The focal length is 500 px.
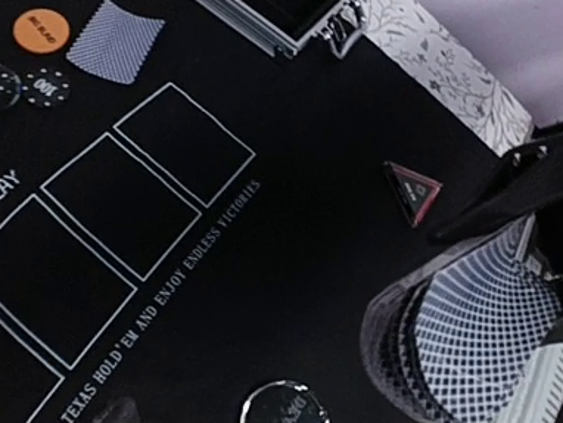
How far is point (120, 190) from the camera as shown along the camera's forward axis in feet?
1.131

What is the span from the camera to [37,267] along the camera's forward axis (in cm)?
29.5

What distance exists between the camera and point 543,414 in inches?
16.26

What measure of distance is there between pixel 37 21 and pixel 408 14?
48.5cm

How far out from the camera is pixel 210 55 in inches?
17.35

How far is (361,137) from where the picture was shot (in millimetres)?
478

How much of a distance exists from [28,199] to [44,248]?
0.036 metres

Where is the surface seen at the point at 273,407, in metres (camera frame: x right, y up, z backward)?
(-0.008, -0.130, -0.319)

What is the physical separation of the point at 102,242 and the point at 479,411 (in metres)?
0.259

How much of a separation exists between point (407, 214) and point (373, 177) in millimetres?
47

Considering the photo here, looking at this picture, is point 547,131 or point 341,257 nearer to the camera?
point 547,131

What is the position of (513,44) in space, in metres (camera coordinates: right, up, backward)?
(0.353, 0.255, -0.682)

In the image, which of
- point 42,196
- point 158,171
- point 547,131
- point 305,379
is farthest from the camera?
point 158,171

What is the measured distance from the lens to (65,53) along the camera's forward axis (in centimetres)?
37.1

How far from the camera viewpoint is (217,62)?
0.441m

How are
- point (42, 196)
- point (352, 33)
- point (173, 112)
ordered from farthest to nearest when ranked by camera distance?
point (352, 33) > point (173, 112) > point (42, 196)

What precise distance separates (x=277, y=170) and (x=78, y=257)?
17.9cm

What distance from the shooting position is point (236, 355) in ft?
1.078

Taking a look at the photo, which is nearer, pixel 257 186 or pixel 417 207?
pixel 257 186

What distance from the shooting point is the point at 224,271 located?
1.161ft

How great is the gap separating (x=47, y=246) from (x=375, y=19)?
47.4 centimetres

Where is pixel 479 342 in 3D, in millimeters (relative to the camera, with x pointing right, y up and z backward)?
(64, -44, -154)

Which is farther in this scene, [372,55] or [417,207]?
[372,55]
